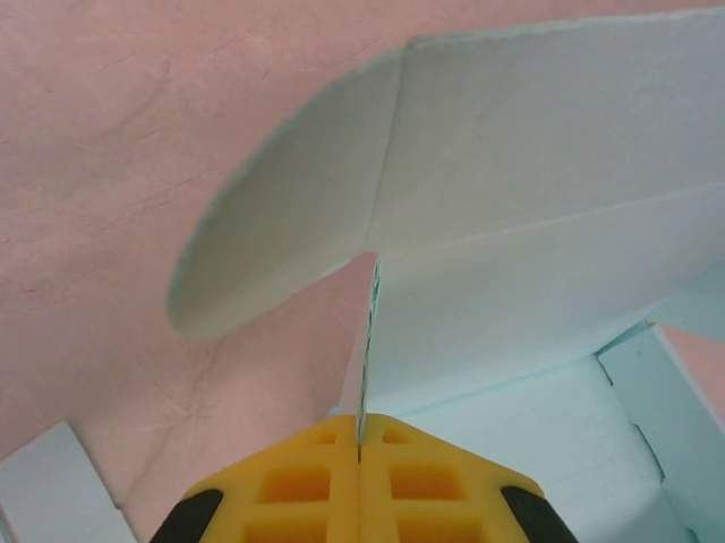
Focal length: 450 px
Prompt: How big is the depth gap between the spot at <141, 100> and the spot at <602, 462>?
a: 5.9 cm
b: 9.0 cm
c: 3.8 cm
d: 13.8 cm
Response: c

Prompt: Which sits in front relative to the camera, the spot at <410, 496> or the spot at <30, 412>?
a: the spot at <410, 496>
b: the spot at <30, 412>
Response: a

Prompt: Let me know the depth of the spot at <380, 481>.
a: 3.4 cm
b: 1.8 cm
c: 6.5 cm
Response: c

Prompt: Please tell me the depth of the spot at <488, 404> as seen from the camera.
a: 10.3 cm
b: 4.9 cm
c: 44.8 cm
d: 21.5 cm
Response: d

